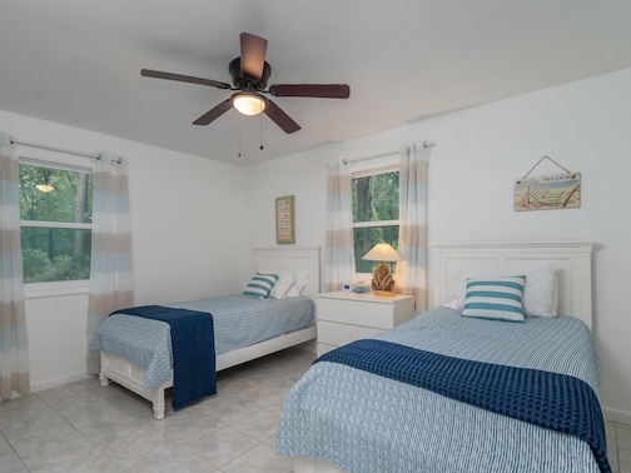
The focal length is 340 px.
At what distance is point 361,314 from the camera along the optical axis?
122 inches

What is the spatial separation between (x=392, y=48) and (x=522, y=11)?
0.66m

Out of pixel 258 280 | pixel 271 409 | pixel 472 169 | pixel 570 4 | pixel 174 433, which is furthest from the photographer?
pixel 258 280

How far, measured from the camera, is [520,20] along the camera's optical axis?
197 cm

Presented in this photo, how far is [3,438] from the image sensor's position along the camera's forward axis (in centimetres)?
206

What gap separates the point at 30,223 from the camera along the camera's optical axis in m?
2.91

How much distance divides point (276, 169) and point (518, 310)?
10.5 ft

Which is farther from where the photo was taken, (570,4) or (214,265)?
(214,265)

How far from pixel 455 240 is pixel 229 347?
2.23 meters

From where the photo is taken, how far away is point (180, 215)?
13.4ft

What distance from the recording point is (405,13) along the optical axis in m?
1.85

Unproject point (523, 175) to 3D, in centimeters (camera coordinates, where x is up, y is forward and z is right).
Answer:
(48, 291, 167)

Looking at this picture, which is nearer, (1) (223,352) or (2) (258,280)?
(1) (223,352)

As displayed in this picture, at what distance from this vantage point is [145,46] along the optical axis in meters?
2.00

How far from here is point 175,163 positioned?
404 centimetres

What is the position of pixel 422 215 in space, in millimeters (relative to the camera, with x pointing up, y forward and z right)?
(189, 3331, 998)

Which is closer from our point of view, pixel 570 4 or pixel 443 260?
pixel 570 4

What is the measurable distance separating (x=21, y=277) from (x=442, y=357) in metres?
3.28

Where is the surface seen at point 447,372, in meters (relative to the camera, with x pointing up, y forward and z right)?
(-0.53, 1.37, 0.51)

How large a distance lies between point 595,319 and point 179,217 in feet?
13.3

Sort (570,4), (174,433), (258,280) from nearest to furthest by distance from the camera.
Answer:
(570,4), (174,433), (258,280)

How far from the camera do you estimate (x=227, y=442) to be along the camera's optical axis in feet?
6.92

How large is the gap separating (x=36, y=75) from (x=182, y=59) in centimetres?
106
